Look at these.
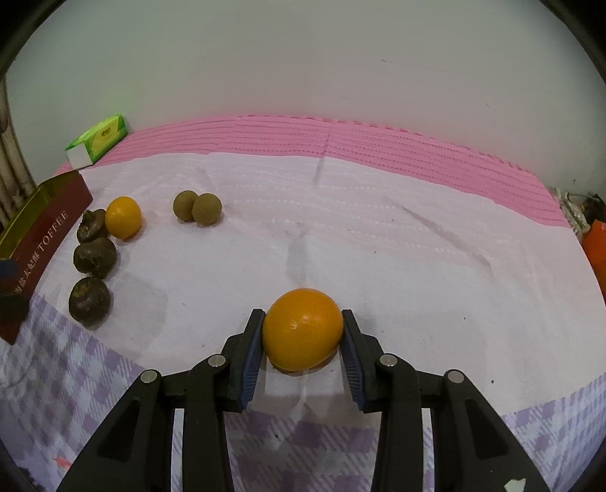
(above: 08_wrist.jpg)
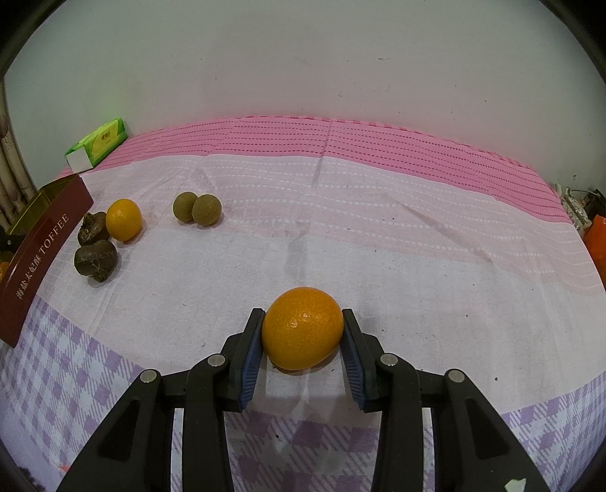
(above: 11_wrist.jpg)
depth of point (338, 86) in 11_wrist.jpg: 0.291 metres
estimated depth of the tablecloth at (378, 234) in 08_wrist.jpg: 0.170 metres
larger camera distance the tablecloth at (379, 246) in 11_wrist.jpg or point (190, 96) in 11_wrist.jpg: point (190, 96) in 11_wrist.jpg
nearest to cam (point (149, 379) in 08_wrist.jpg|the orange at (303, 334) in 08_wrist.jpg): point (149, 379) in 08_wrist.jpg
